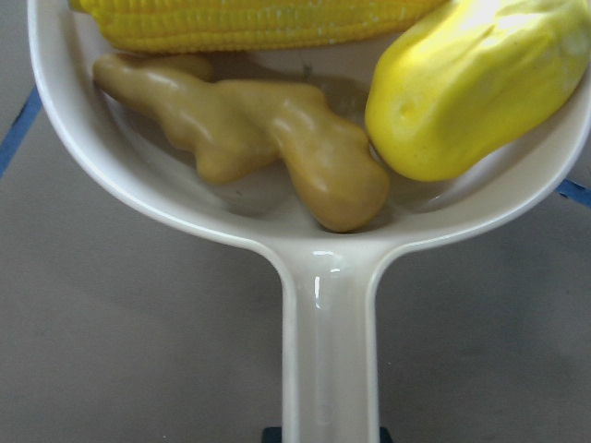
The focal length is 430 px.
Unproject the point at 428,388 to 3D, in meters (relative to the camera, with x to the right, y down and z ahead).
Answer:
(0.069, 0.086, 0.224)

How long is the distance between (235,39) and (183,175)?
0.198 ft

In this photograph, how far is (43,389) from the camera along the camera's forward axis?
0.219m

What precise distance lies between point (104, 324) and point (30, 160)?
3.93 inches

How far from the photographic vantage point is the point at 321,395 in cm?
12.6

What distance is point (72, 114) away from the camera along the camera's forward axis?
153mm

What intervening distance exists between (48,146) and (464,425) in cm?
26.9

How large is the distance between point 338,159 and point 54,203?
0.162 m

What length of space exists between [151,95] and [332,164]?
0.248ft

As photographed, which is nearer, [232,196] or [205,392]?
[232,196]

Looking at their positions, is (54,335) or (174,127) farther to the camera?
(54,335)

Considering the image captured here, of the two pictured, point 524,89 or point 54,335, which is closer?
point 524,89

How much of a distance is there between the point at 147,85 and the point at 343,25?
82 millimetres

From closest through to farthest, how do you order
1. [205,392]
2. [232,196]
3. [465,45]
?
[465,45] → [232,196] → [205,392]

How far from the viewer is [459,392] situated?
224mm

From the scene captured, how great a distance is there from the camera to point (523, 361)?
228 mm

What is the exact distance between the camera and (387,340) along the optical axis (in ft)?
0.743

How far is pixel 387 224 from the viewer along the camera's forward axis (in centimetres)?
17.8

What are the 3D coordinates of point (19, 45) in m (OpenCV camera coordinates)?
(-0.159, -0.103, 0.245)

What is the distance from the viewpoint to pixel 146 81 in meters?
0.168

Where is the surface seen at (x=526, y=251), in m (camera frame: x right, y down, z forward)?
(0.127, 0.015, 0.236)

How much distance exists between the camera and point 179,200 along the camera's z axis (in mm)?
167

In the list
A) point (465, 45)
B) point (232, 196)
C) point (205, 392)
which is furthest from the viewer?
point (205, 392)
